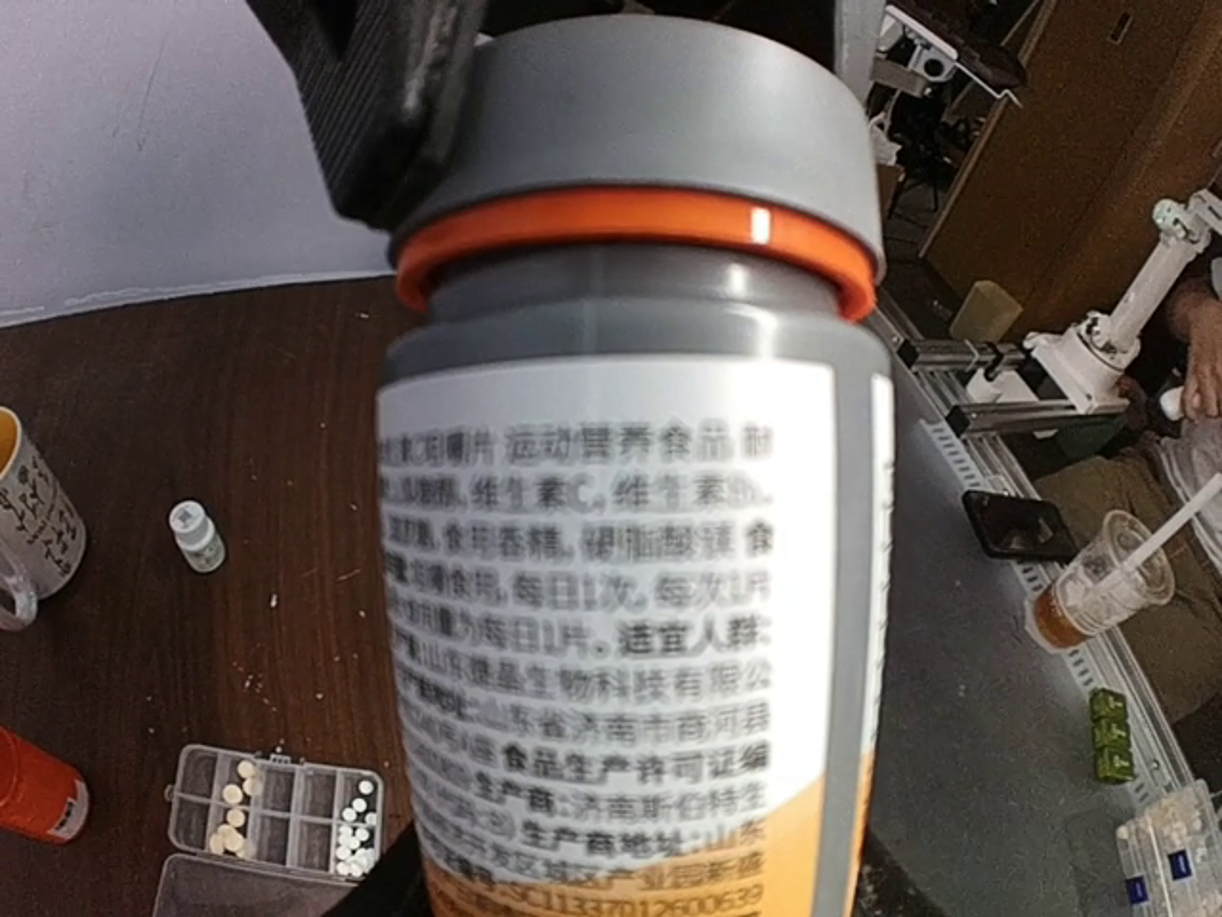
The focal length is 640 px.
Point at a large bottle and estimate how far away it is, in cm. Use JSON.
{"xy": [634, 419], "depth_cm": 3.9}
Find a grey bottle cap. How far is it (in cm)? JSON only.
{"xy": [608, 100], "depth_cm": 3.9}
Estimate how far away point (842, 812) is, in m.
0.048
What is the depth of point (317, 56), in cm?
4.5
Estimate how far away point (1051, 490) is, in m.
0.663
